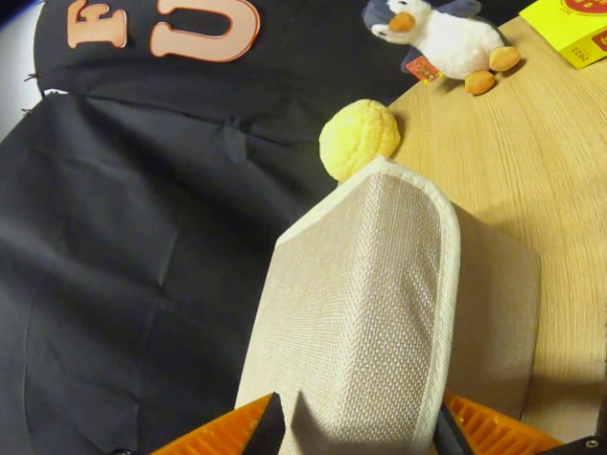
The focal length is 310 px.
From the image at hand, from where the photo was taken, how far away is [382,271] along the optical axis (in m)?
0.127

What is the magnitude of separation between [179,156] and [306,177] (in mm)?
421

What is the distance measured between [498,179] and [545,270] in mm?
137

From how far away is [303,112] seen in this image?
3.072 ft

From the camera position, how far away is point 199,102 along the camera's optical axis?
0.925 meters

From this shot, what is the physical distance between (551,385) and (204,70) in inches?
40.39

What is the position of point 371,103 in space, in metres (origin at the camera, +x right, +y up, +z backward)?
(0.108, 0.250, -0.501)

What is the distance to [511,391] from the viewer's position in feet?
0.493

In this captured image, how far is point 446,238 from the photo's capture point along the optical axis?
140 millimetres

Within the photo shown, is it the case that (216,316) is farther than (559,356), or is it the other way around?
(216,316)

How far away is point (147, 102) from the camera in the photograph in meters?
0.905

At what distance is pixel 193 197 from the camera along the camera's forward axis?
92.0cm

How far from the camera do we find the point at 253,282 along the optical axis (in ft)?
2.876

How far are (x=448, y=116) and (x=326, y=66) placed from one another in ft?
1.403

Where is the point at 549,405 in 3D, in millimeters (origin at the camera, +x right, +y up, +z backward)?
(176, -144, -139)

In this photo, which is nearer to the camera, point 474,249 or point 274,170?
point 474,249
